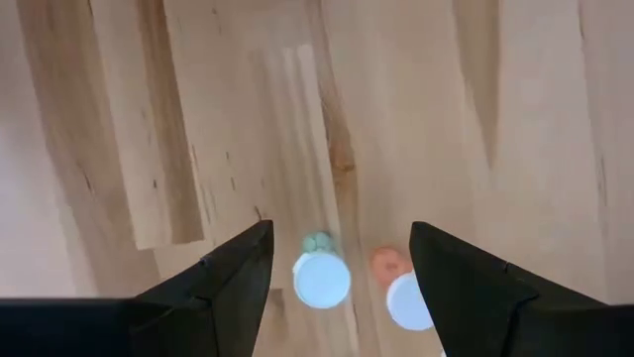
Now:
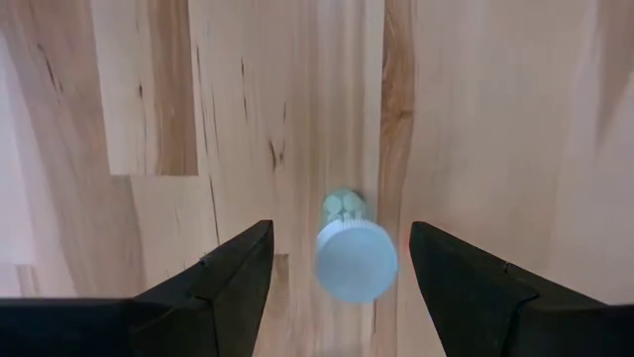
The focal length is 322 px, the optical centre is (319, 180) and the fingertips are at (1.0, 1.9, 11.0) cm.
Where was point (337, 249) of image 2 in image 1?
[311, 274]
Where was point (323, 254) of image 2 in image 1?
[300, 277]
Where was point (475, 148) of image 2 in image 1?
[405, 185]
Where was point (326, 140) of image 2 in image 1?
[295, 196]
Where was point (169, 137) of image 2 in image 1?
[180, 214]
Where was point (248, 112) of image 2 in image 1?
[235, 187]
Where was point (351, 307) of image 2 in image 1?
[336, 319]
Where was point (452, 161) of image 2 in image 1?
[390, 197]
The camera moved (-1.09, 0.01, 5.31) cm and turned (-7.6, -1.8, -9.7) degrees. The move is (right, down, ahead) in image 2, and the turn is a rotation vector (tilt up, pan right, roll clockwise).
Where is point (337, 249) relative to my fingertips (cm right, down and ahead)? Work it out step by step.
In image 1: (311, 274)
Lens distortion: small
With the camera's turn undone = (311, 274) rotated by (7.6, 1.8, 9.7) degrees = (309, 228)
Parallax in x = 309 - 337 = -28 px
Pixels from centre = 309 - 319 = -10 px
Depth = (focal length * move right - pixels from centre * move ahead) / parallax = (322 * (-1.09) - (-10) * 5.31) / (-28) = (-350.98 - (-53.1)) / (-28) = -297.88 / (-28) = 10.6 cm
Right of the camera = (x - centre x) * depth / focal length = (337 - 319) * 10.6 / 322 = 0.6 cm
Down from the camera = (y - centre y) * depth / focal length = (249 - 180) * 10.6 / 322 = 2.3 cm
Offset = (right, down, depth) - fingertips = (0.6, 2.3, 10.6) - (1.0, 1.9, 11.0) = (-0.4, 0.4, -0.4) cm
Is that point where the fingertips would close? yes
